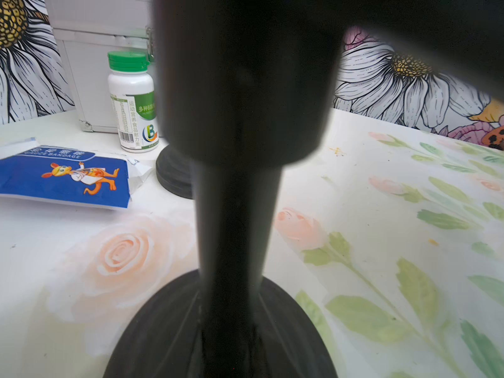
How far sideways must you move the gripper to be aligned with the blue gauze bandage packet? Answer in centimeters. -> The lateral shift required before the jaws line up with the blue gauze bandage packet is 17.1 cm to the left.
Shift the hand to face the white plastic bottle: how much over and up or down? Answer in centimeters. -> Along its own axes, the gripper should go toward the white plastic bottle by 11.4 cm to the left and 7.5 cm up.
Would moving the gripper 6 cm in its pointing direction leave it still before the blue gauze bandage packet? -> yes
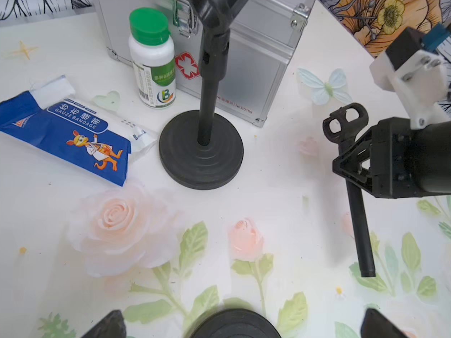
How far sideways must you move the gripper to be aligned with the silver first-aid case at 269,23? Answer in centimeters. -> The lateral shift required before the jaws line up with the silver first-aid case is 2.4 cm to the right.
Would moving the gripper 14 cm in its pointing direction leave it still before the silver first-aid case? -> yes
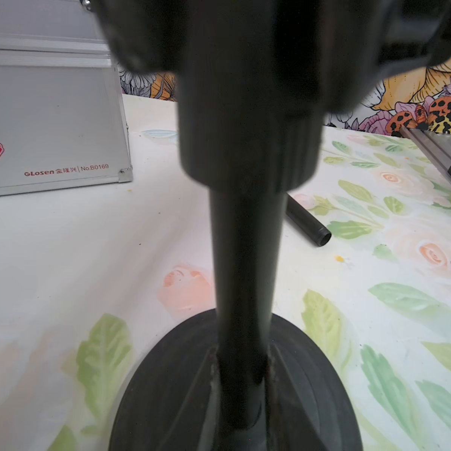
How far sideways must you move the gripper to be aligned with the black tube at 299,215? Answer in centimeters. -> The lateral shift required before the jaws line up with the black tube at 299,215 is 5.4 cm to the right.
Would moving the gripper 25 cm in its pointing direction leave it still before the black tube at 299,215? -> no
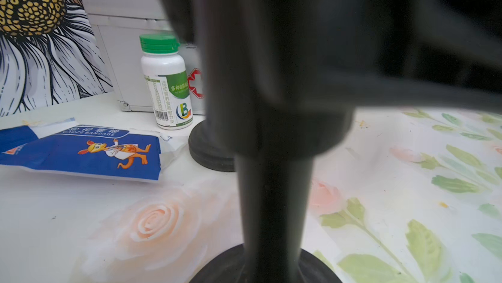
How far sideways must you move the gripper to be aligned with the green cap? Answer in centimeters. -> The lateral shift required before the jaws line up with the green cap is 13.9 cm to the left.
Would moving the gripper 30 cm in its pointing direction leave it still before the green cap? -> no
